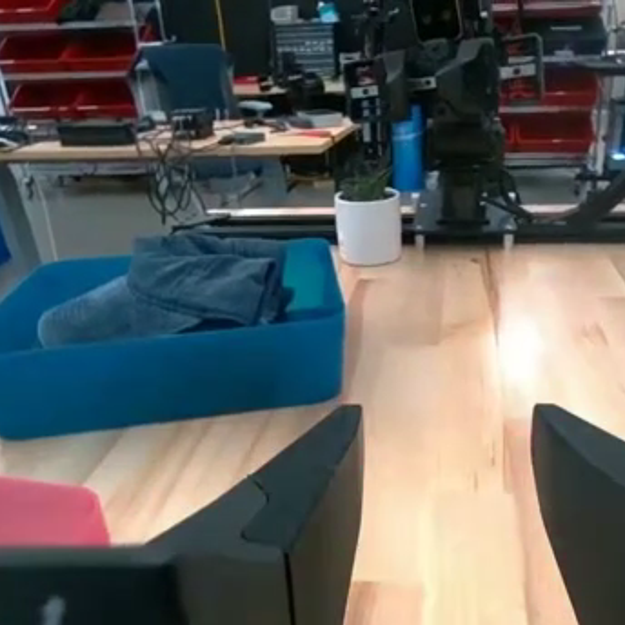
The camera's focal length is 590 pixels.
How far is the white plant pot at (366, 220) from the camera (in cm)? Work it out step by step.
True span ≈ 7.3 cm
Opposite edges: (336, 230), (400, 225)
Apparent span = √((400 - 336)² + (230 - 225)²) = 64 px
Distance = focal length × true span / apparent span = 590 × 7.3 / 64 = 67.3 cm
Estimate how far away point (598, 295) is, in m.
0.583
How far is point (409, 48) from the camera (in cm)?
54.6
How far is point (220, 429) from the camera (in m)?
0.399
